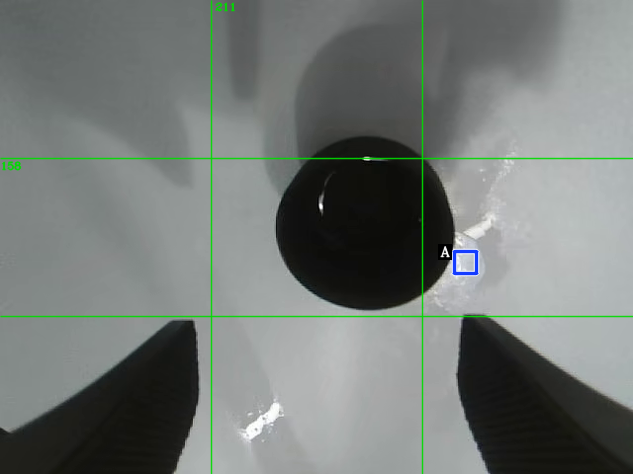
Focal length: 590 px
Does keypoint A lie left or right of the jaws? right
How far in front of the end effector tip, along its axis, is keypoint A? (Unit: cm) 7.6
